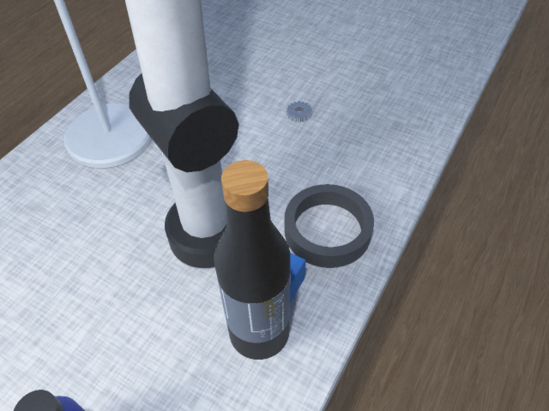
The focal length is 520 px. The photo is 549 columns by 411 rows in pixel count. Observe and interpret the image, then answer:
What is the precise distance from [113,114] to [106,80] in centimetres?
9.5

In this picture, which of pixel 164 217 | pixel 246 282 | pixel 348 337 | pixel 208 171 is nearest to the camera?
pixel 246 282

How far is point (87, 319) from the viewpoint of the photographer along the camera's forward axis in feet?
1.717

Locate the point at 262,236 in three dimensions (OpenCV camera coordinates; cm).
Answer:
(-0.8, 2.2, 36.3)

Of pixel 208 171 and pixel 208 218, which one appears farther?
pixel 208 218

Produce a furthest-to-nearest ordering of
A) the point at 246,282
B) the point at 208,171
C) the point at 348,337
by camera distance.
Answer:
the point at 348,337 → the point at 208,171 → the point at 246,282

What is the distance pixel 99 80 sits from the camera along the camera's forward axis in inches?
29.93

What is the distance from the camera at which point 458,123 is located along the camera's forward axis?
691mm

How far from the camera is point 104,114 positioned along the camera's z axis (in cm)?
65.0

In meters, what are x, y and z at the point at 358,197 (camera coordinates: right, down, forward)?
(0.096, -0.009, 0.585)

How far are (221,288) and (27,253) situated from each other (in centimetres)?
28.3

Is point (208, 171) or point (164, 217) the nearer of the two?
point (208, 171)

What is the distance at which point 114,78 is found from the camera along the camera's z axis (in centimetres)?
76.3

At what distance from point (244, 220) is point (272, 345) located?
17.9cm

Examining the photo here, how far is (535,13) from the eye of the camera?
233.0cm

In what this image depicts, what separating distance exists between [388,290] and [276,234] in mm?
1158

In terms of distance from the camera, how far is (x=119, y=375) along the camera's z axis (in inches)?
19.19

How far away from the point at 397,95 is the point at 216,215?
13.90 inches

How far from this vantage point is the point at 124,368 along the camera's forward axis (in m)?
0.491

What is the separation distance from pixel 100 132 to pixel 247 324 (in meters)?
0.369

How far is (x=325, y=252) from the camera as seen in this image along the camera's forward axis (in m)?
0.540

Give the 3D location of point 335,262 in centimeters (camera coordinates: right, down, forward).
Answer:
(6.5, 6.1, 54.7)
